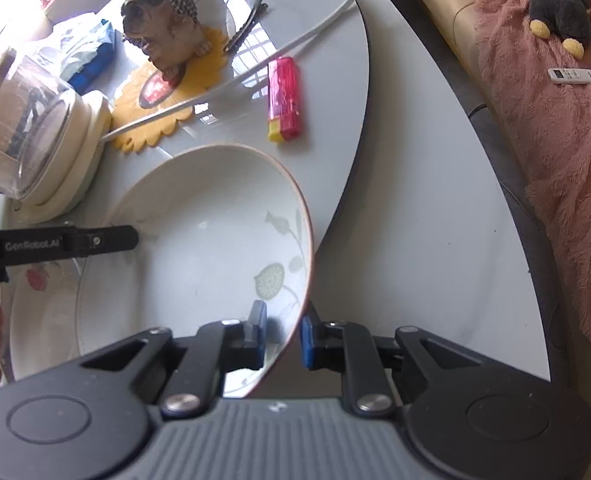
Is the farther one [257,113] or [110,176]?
[110,176]

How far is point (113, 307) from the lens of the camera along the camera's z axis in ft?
0.647

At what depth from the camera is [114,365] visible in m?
0.071

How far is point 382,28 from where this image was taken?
24.5 centimetres

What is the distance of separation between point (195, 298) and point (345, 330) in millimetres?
116

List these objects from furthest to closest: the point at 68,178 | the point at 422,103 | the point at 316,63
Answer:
the point at 68,178
the point at 316,63
the point at 422,103

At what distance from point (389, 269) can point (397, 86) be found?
5.55 inches

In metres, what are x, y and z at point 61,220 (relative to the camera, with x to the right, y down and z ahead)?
(-0.279, -0.021, 0.321)

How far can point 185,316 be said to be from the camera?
18.5 cm

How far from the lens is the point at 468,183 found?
7.54 inches

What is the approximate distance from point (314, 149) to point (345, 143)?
0.022 m

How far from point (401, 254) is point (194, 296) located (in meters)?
0.129

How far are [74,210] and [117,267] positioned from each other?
0.176 meters

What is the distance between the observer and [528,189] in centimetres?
55.4

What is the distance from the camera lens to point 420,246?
0.194 meters

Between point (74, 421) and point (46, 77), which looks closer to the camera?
point (74, 421)

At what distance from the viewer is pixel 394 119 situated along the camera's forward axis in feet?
0.726

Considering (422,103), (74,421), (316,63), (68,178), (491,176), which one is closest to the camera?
(74,421)

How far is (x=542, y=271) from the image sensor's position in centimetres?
76.0

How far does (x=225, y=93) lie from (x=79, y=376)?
0.268 m

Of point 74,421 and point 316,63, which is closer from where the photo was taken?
point 74,421

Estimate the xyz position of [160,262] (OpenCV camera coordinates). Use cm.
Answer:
(-8.8, 1.5, 20.1)

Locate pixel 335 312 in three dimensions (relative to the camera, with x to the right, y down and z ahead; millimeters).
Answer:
(25, 45, 202)
